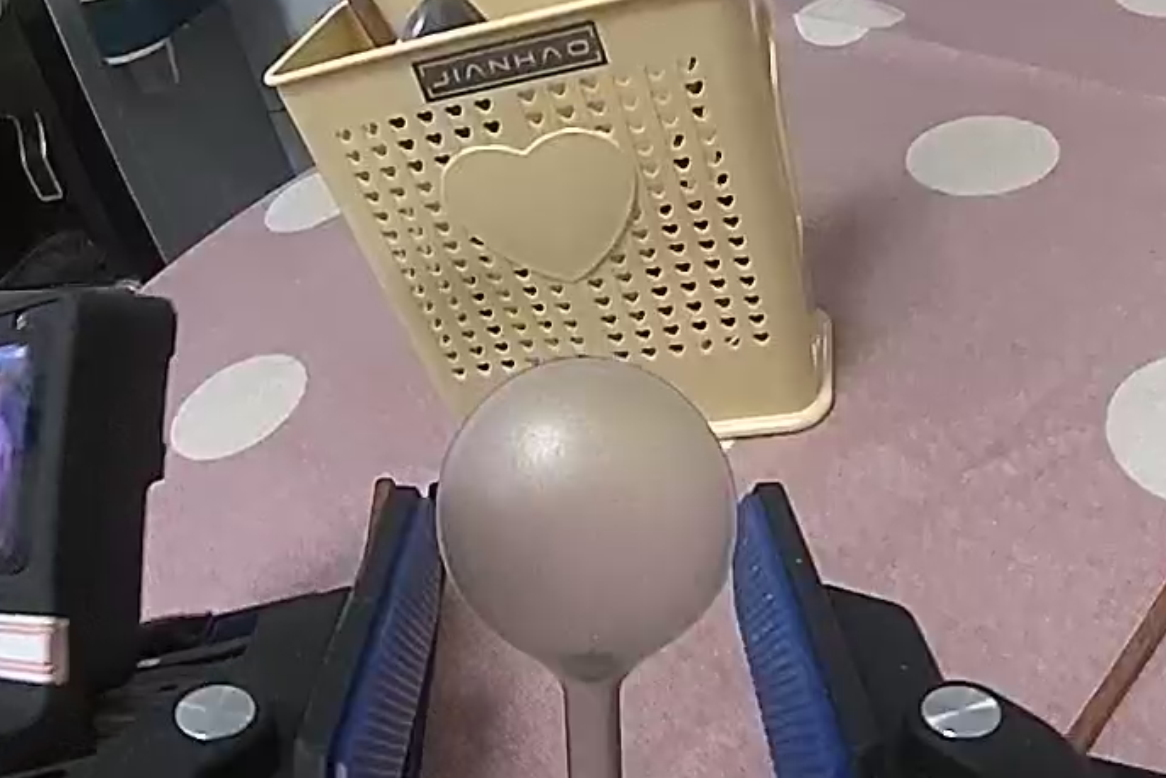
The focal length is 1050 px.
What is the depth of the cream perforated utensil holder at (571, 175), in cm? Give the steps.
Physical size ~ 13.3 cm
Edges: (357, 240), (789, 160)
Size in the image = sqrt((789 - 357)**2 + (240 - 160)**2) = 439 px
Depth = focal length * physical size / size in the image = 1050 * 13.3 / 439 = 31.8 cm
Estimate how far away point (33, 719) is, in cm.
14.4
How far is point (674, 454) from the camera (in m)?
0.129
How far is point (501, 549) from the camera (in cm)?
12.4
